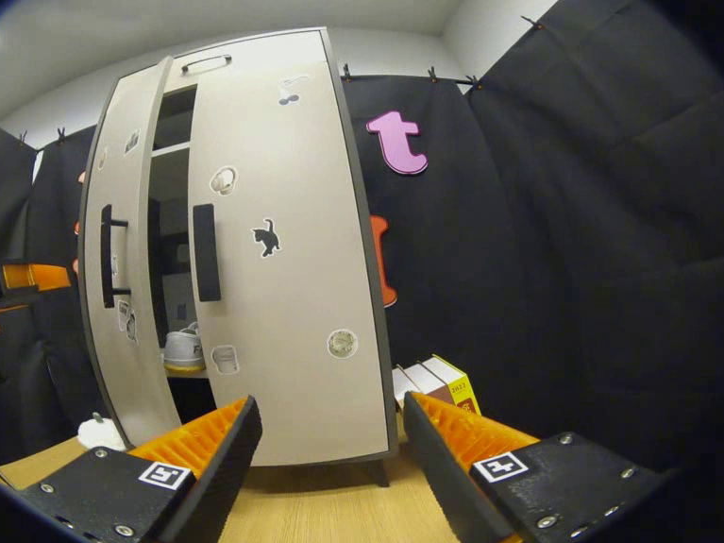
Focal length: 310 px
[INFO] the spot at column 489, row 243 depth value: 931 mm
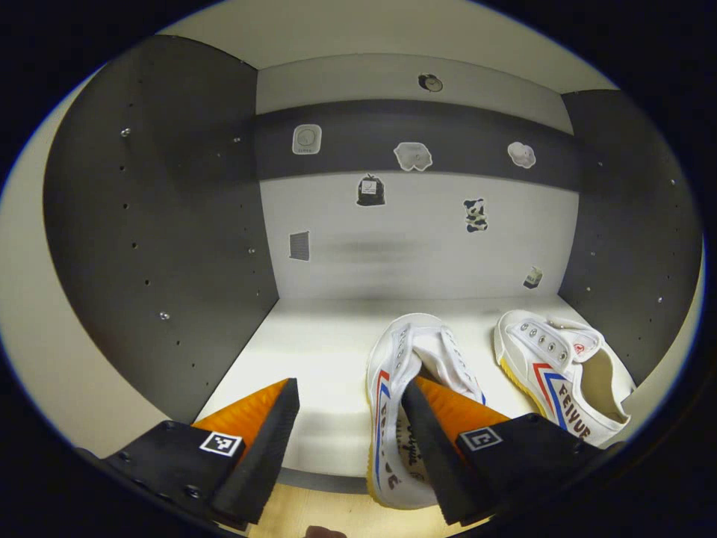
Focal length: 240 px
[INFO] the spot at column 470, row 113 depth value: 220 mm
